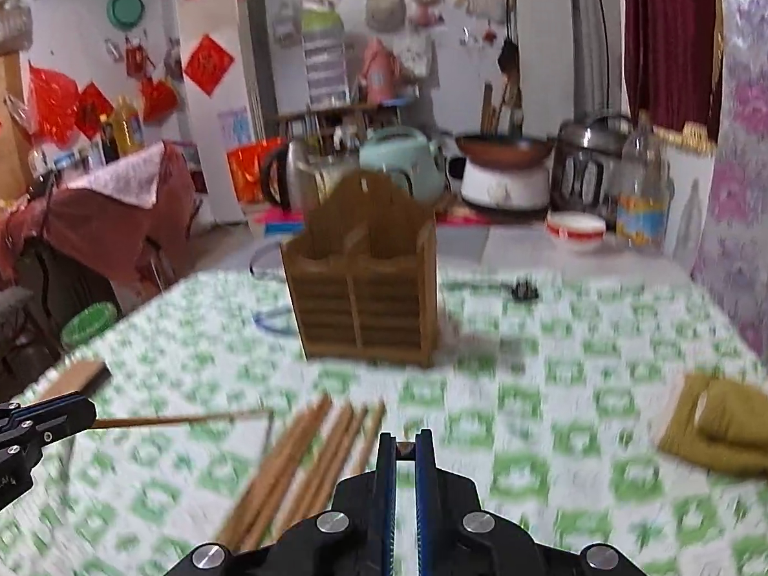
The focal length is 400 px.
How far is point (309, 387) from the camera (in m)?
0.396
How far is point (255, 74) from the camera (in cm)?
199.2
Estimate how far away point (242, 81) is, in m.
1.920
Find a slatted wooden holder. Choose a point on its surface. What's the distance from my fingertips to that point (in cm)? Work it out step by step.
Where the fingertips would meet: at (410, 452), depth ≈ 12.9 cm
Slatted wooden holder: at (361, 263), depth ≈ 36.7 cm
Ahead = object depth − fingertip depth = 36.7 − 12.9 = 23.8 cm
Right of the fingertips ≈ -4.4 cm
Down from the fingertips ≈ -11.1 cm
Straight-line distance = √(ahead² + right² + down²) = √(23.8² + (-4.4)² + (-11.1)²) = 26.6 cm
